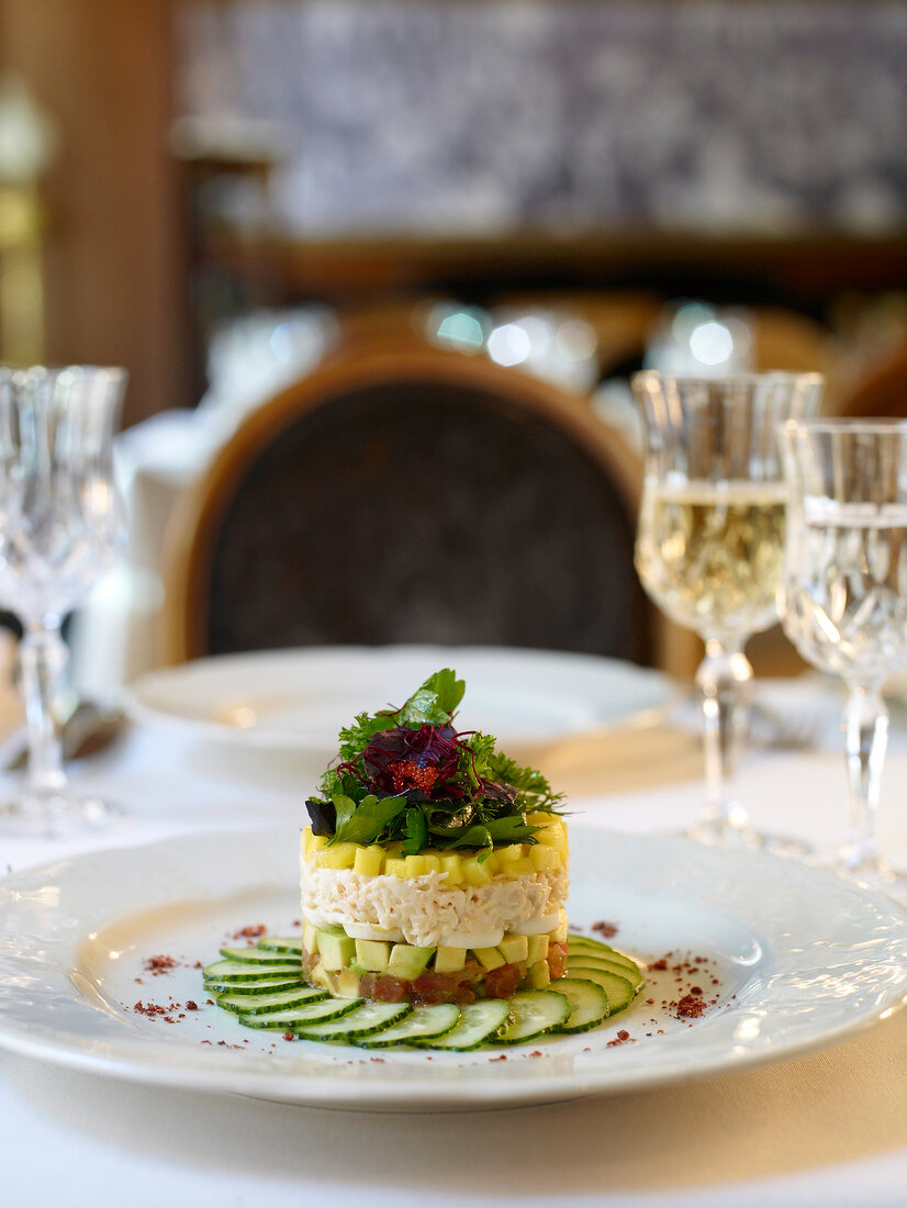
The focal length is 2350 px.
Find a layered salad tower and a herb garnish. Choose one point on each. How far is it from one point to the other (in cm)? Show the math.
Layered salad tower: at (432, 862), depth ≈ 71.2 cm
Herb garnish: at (426, 782), depth ≈ 71.7 cm
Gap in the image plane ≈ 2.4 cm
Depth gap = 71.7 - 71.2 = 0.5 cm
Straight-line distance = sqrt(gap in the image plane^2 + depth gap^2) = sqrt(2.4^2 + 0.5^2) = 2.5 cm
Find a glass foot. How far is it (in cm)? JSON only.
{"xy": [746, 837], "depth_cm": 91.1}
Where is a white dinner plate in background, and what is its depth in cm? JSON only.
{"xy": [393, 675], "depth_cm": 117.8}
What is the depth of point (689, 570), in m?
0.959
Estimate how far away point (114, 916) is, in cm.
77.7
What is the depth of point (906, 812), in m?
0.960
